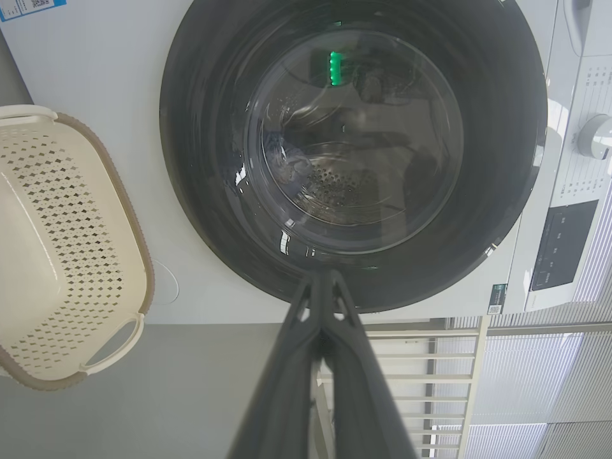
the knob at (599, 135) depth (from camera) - 0.335 m.
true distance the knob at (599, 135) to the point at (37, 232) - 0.752 m.
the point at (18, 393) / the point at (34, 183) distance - 0.270 m.
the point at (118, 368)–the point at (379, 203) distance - 0.535 m.
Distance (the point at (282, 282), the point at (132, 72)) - 0.340 m.
